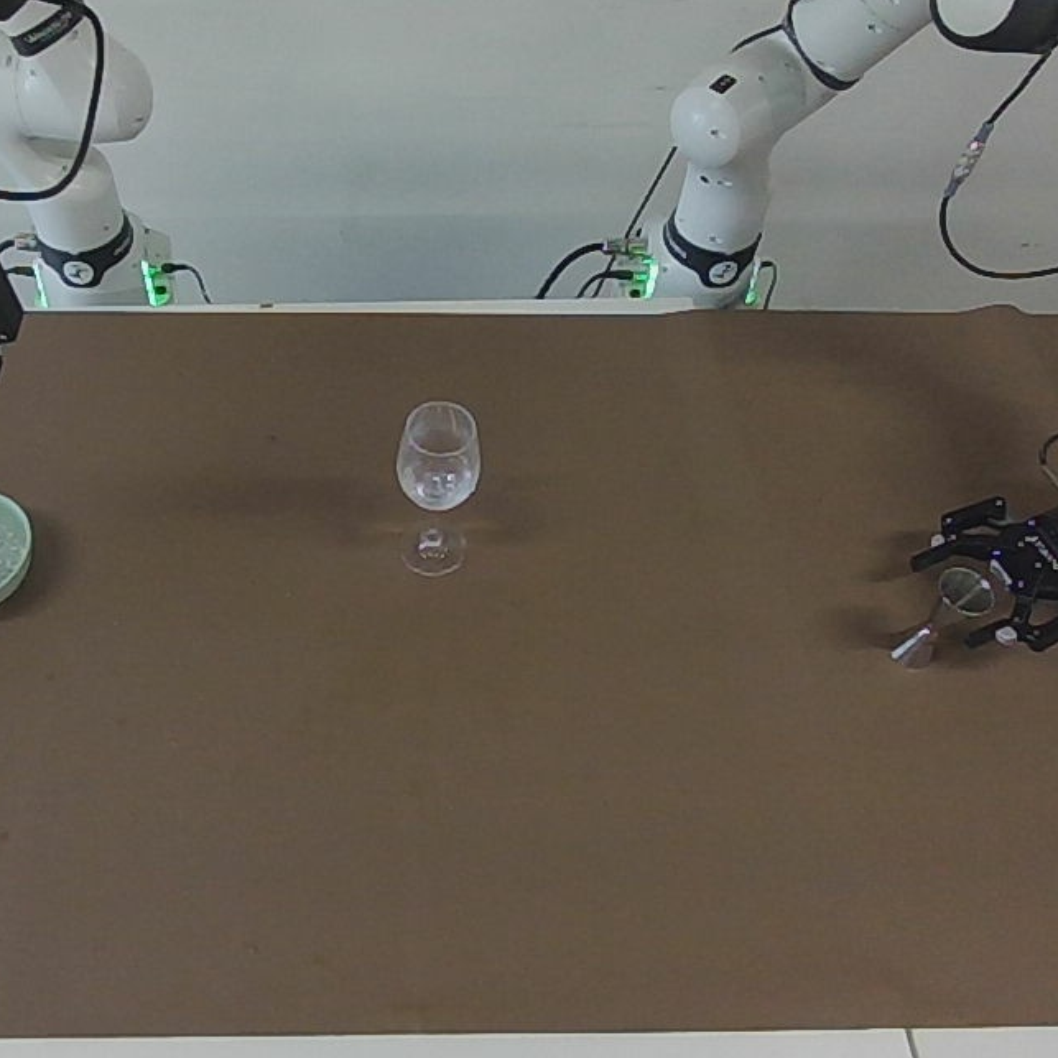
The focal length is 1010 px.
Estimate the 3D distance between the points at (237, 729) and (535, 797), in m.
0.276
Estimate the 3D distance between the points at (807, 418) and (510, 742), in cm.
53.5
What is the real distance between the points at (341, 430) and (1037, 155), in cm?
151.7
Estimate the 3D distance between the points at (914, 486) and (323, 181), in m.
1.162
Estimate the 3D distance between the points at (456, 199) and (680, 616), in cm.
110.7
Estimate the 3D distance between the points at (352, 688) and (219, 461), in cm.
31.0
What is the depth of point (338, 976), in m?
0.807
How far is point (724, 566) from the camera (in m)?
1.041
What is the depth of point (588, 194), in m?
1.869
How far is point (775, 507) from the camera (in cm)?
107.8
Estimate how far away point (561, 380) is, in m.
1.192
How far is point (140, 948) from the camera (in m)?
0.818
